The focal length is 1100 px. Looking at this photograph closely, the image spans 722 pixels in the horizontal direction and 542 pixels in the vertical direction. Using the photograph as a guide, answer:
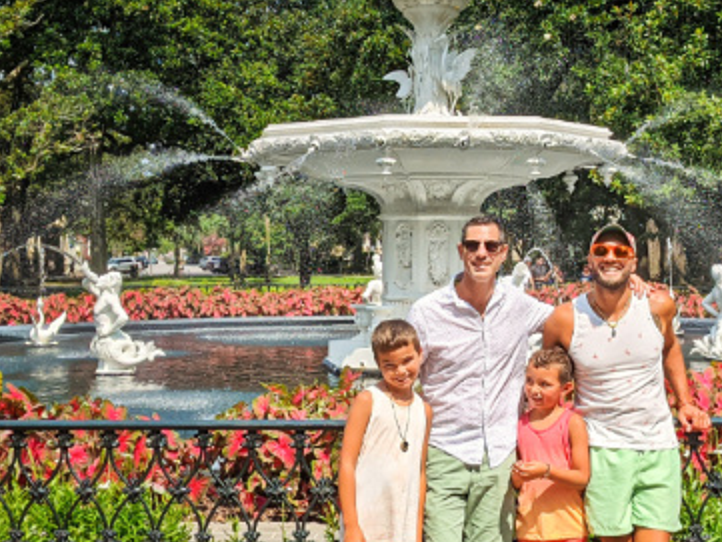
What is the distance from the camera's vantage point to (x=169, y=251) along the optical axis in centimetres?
7983

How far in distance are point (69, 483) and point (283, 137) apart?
584 cm

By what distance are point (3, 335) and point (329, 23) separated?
65.5ft

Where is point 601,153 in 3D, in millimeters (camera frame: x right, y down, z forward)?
(2379, -1168, 10654)

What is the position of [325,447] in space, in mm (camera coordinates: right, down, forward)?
(-149, 781, 5013)

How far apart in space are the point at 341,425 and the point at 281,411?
1.82 m

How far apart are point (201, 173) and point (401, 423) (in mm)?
29377

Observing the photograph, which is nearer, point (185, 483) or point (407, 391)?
point (407, 391)

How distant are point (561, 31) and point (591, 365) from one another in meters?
22.0

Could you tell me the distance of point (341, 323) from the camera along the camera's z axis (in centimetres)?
1802

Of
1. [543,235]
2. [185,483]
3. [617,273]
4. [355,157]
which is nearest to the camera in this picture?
[617,273]

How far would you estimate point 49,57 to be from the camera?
1203 inches

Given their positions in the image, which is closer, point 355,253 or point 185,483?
point 185,483

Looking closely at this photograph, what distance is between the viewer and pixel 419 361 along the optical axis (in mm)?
4034

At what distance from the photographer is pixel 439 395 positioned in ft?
13.4

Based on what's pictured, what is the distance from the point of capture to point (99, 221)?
32.3m

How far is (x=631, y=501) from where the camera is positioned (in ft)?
13.2

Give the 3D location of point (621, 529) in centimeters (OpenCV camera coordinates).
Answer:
(95, 94, 399)

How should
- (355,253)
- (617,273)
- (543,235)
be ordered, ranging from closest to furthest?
(617,273) → (543,235) → (355,253)

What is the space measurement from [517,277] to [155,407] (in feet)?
12.6

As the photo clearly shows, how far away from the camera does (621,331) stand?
3976 mm

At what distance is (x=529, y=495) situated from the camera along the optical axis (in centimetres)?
405
